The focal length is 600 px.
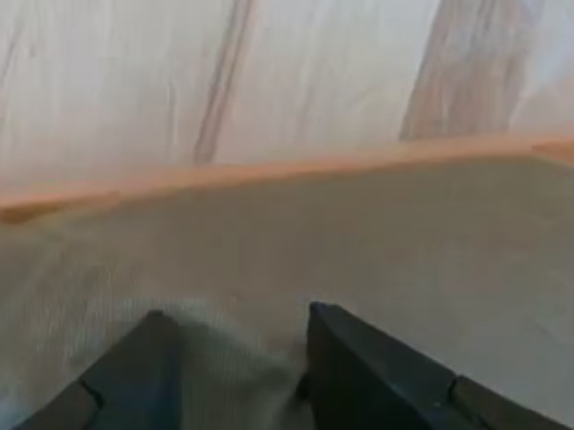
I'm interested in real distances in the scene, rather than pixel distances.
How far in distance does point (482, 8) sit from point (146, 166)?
0.285 ft

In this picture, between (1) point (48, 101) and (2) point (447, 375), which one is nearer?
(2) point (447, 375)

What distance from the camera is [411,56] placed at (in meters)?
0.147

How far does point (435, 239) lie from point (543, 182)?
0.100 ft

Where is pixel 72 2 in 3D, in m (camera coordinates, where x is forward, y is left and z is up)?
(0.131, 0.049, 0.049)

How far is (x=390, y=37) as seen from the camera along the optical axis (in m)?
0.145

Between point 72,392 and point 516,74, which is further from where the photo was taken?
point 516,74

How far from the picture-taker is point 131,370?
75mm

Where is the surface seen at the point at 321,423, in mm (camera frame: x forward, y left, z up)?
(98, -5, -34)

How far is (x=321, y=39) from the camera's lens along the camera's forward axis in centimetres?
14.3

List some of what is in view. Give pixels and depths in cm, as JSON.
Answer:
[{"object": "khaki hat", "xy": [510, 304], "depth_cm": 12.7}]

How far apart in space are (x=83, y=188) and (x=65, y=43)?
0.113 ft

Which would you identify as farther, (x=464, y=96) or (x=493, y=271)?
(x=464, y=96)

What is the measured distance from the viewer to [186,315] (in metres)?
0.106

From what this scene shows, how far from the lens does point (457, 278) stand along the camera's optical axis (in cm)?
12.8

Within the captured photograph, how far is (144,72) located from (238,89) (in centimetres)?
2.3

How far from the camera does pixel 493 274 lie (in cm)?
13.0

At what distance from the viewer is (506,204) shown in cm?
13.9
